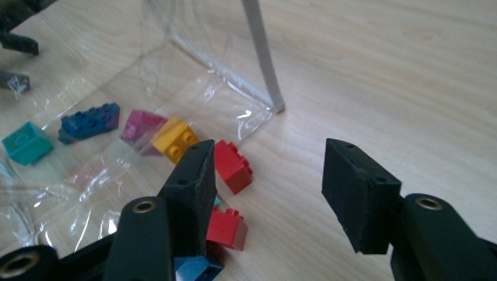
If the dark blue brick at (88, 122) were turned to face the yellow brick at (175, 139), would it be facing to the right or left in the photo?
right
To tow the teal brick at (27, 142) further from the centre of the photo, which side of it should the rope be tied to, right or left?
left
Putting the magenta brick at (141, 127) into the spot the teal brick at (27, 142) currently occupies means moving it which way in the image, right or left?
left
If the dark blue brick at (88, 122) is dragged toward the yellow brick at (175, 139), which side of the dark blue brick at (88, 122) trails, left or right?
left
